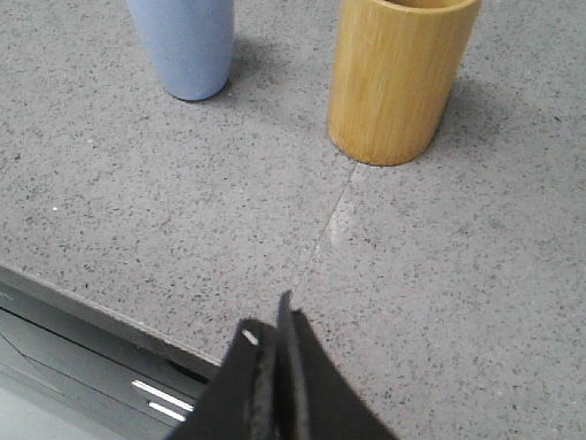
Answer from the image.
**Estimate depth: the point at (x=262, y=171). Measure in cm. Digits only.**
40.9

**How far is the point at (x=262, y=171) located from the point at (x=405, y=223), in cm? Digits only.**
10.7

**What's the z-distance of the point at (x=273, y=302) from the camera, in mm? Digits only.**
352

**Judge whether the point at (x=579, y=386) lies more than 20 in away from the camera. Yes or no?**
No

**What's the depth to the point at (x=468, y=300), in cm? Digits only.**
35.6

